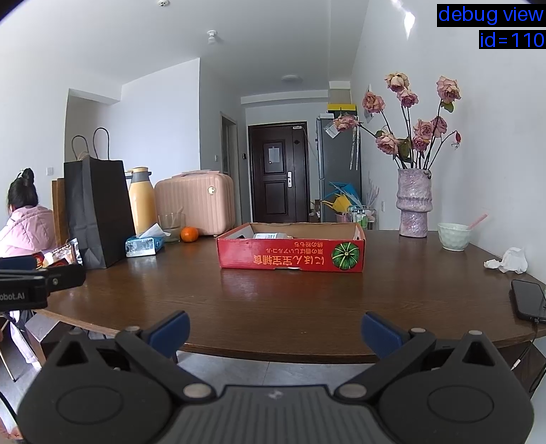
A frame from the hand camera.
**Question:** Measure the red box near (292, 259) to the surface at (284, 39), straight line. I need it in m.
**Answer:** approx. 3.02m

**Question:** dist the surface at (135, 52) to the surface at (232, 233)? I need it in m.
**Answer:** approx. 3.08m

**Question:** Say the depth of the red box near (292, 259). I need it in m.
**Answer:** approx. 0.54m

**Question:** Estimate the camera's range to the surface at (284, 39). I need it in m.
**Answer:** approx. 2.58m

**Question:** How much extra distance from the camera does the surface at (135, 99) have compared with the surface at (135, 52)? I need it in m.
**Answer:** approx. 0.75m

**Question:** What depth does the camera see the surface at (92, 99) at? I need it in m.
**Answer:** approx. 2.76m

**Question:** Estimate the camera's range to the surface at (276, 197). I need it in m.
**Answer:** approx. 5.23m

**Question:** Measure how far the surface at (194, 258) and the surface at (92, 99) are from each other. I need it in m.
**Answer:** approx. 3.62m

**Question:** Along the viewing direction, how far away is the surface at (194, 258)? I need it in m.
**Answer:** approx. 0.67m

